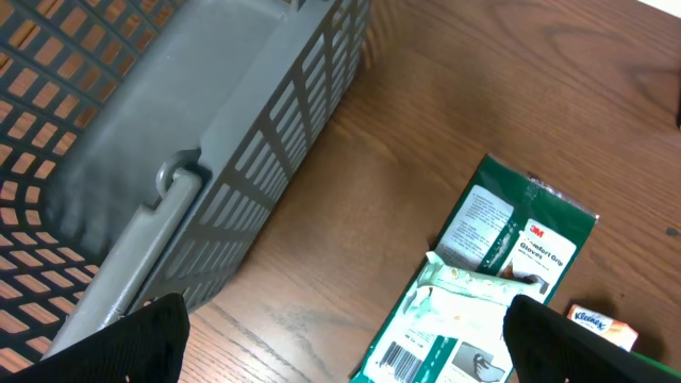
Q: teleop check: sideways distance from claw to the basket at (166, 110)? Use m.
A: Left 0.206 m
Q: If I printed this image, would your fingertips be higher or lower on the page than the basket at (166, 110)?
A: Lower
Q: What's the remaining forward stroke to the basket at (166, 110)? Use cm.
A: 33.0 cm
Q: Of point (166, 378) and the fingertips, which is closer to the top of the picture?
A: The fingertips
